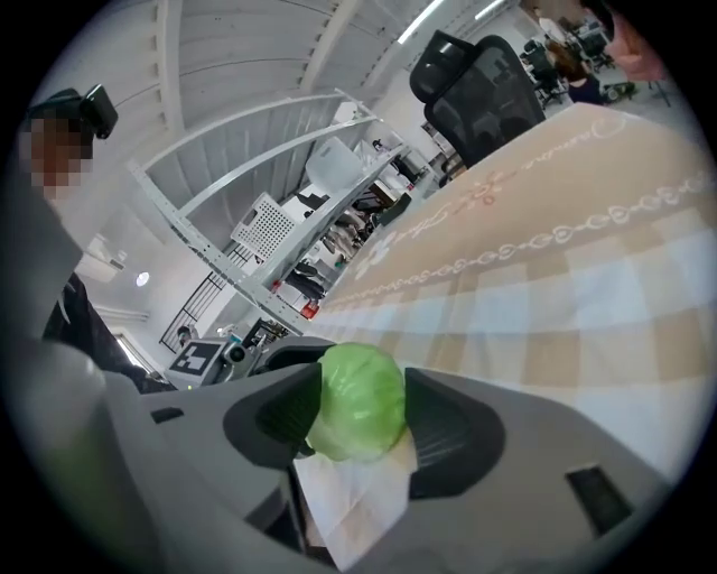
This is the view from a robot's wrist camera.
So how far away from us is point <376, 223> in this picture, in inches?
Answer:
I'd say 79 inches.
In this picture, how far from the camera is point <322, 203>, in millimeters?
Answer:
Estimated at 831 millimeters.
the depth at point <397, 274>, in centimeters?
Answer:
Point <397, 274> sits about 28 centimeters away.
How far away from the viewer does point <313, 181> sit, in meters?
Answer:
Estimated at 0.93 meters.
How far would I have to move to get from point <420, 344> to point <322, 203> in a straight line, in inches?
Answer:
It's about 34 inches.
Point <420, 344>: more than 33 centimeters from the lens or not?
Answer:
No
